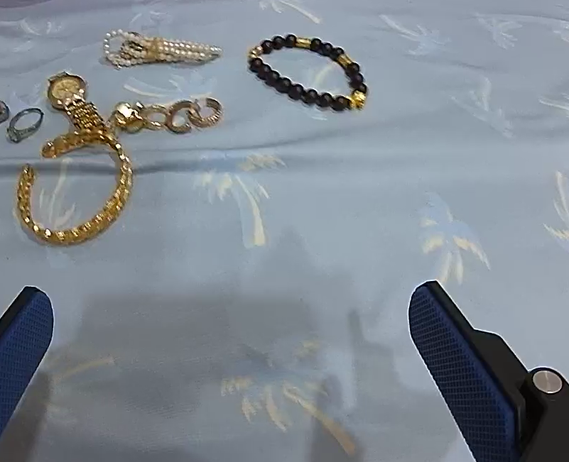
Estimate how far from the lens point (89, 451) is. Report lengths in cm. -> 13.6 centimeters
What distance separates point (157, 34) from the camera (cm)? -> 25.4 centimeters
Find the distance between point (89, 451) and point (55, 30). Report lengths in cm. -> 26.5 centimeters
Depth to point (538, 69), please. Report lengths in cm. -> 27.3 centimeters
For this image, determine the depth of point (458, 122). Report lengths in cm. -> 23.3 centimeters
